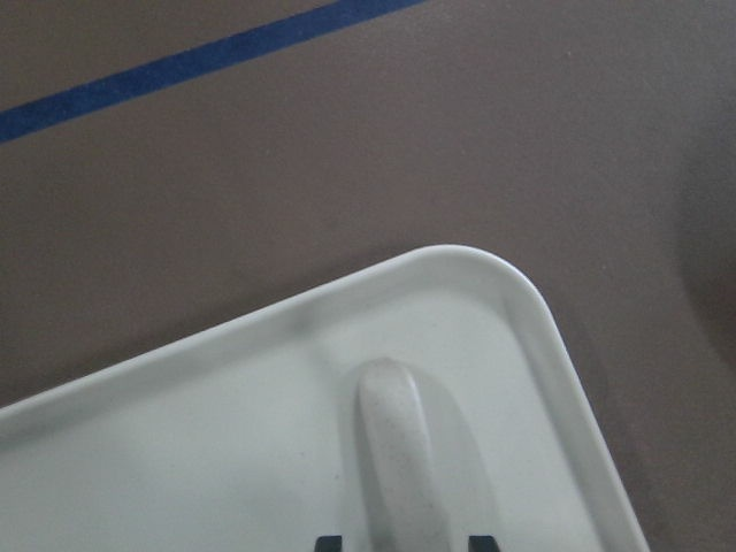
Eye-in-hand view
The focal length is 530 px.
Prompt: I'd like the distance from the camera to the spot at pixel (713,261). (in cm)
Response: 18 cm

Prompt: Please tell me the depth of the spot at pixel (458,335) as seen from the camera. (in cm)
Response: 17 cm

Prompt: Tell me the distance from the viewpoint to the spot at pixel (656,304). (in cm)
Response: 18 cm

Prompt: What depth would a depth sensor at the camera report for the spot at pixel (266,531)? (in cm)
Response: 16 cm

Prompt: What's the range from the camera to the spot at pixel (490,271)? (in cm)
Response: 17 cm

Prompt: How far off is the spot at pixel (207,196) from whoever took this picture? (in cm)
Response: 17 cm

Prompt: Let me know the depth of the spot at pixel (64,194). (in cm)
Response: 17 cm

